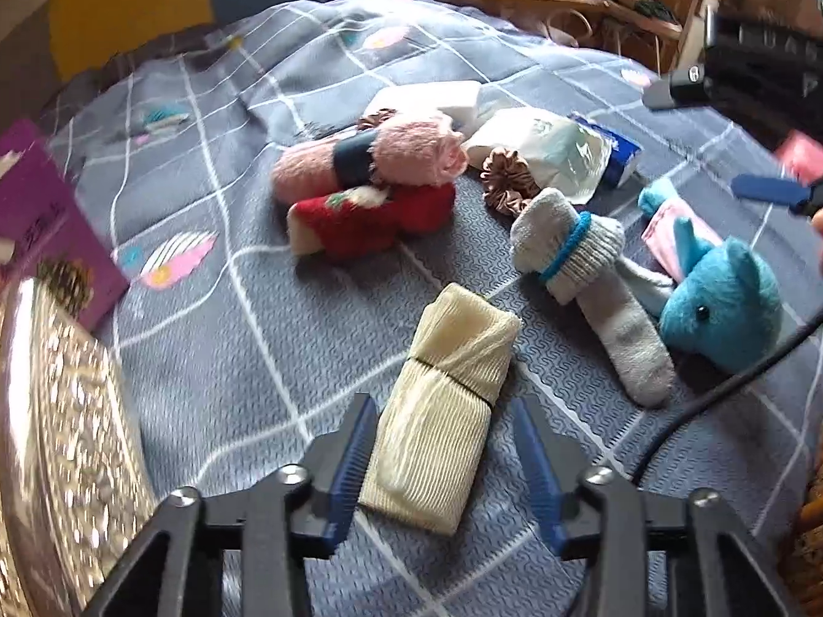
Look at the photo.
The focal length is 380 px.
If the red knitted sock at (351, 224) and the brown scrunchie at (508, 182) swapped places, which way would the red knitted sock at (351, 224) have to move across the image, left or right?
Right.

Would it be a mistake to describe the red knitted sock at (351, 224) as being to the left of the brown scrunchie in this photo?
No.

